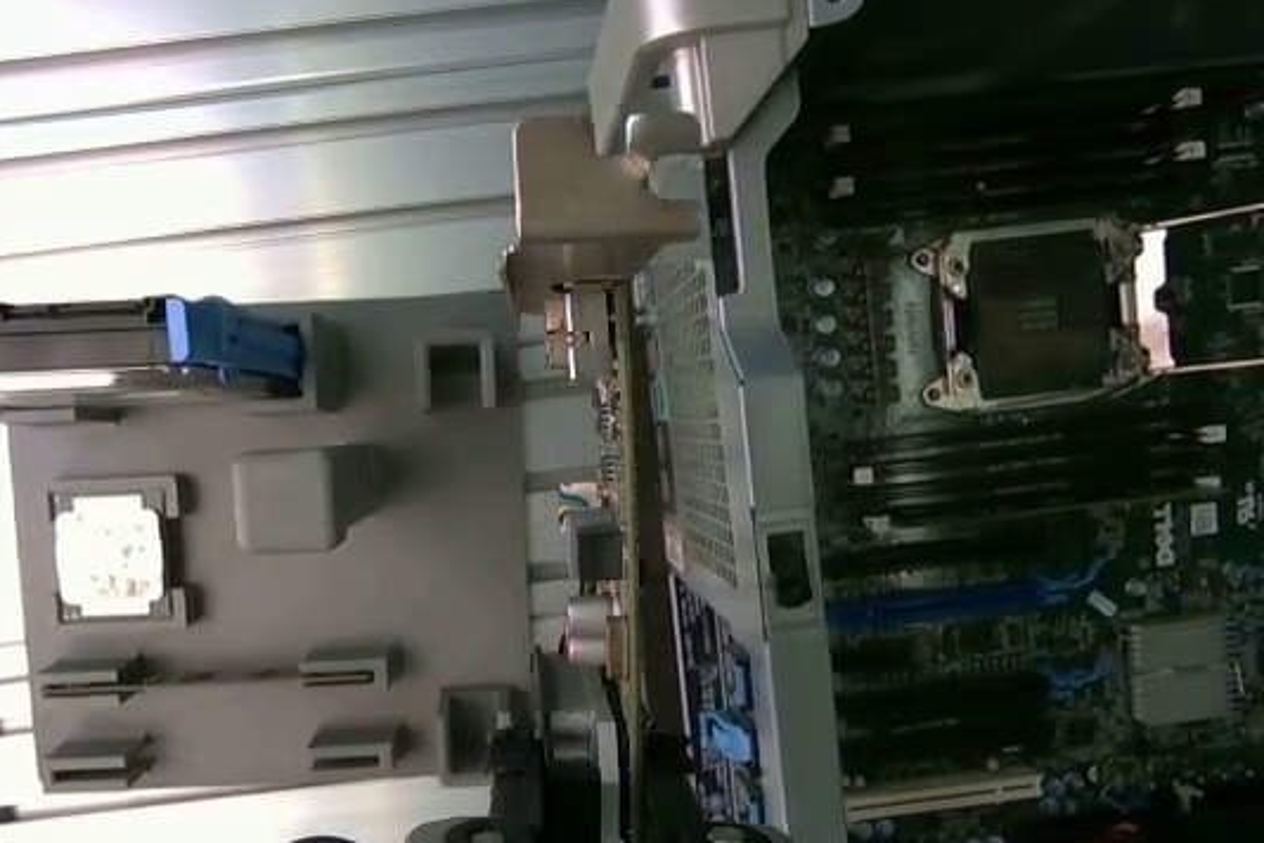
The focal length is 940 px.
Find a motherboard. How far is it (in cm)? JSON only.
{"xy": [1042, 287], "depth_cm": 38.5}
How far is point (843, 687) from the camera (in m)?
0.40
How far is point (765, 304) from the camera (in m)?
0.25
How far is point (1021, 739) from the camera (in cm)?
40.0
